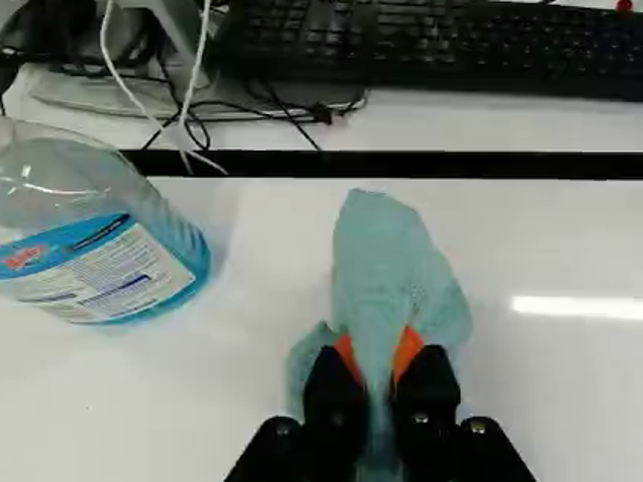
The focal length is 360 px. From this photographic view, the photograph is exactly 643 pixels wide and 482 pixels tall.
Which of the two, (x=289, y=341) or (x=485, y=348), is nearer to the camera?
(x=485, y=348)

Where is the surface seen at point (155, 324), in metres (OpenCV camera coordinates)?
(-0.125, 0.065, 0.296)

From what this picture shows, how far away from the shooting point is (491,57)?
12.86 inches

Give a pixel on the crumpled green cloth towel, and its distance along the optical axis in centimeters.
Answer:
(399, 260), 14.8 centimeters

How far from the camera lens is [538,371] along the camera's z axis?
229mm

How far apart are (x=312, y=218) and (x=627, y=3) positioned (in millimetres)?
409

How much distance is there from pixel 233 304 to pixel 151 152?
179 mm

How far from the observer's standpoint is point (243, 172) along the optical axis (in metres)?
0.363

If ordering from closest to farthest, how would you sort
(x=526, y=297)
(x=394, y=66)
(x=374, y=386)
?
(x=374, y=386) → (x=526, y=297) → (x=394, y=66)

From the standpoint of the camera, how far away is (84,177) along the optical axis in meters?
0.206

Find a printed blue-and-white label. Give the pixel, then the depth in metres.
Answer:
[105, 269], 0.233 metres

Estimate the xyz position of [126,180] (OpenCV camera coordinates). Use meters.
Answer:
(-0.106, -0.033, 0.223)

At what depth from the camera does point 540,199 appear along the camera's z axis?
0.292 m

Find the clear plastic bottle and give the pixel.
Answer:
(60,198)

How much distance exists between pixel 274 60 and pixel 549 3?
0.942ft

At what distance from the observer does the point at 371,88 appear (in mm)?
371

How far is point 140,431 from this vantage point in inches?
10.24

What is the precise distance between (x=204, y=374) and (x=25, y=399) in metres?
0.132

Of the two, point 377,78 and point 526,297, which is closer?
point 526,297

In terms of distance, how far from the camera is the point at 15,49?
41.5cm
